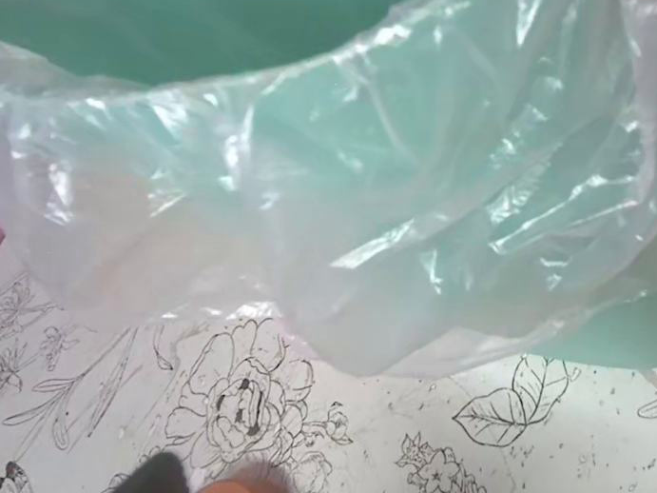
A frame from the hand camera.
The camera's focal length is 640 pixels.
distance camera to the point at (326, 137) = 10.2 centimeters.
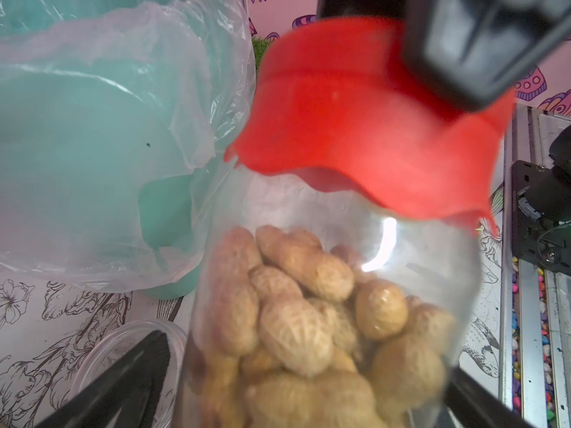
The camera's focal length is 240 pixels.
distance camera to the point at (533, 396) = 25.6 centimeters.
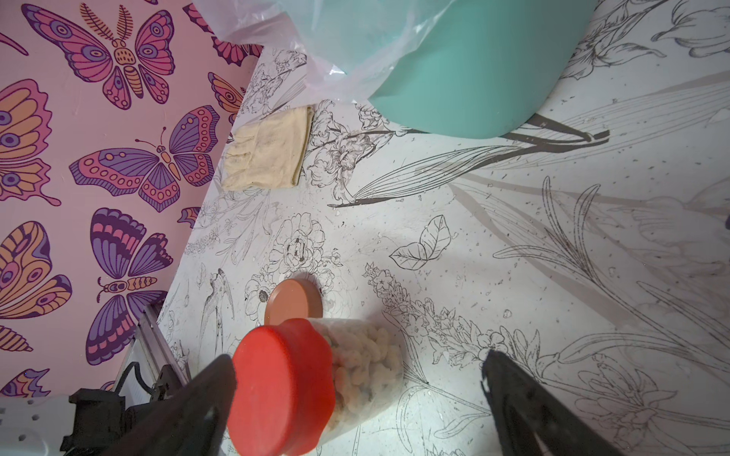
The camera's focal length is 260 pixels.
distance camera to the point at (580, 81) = 20.9 centimeters.
